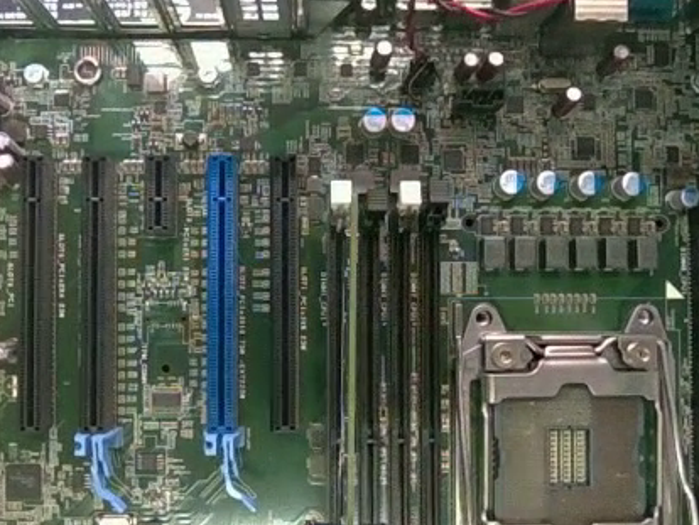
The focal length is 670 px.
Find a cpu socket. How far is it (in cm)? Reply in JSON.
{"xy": [571, 483], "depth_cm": 22.4}
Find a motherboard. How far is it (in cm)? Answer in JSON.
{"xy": [345, 277], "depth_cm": 22.5}
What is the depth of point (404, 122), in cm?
22.0
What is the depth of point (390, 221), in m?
0.223
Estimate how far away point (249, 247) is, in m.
0.226
